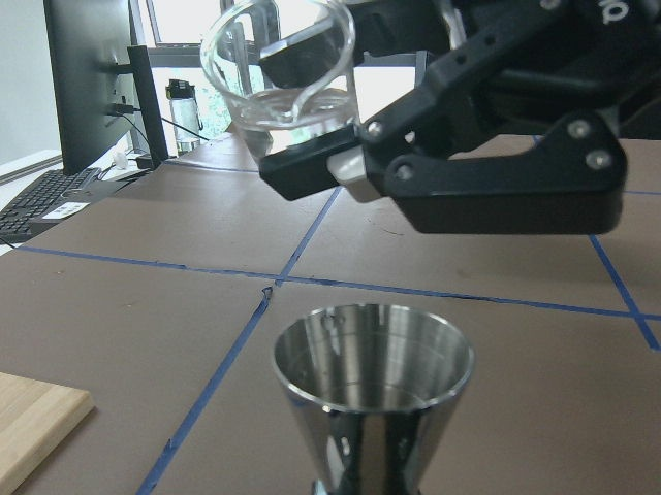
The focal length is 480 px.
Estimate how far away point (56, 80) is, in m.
0.797
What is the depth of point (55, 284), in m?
0.593
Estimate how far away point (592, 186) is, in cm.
11.2
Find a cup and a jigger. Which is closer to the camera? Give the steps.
Cup: pixel (276, 56), depth ≈ 14.9 cm
Jigger: pixel (375, 375), depth ≈ 22.9 cm
Comparison: 14.9 < 22.9
Closer: cup
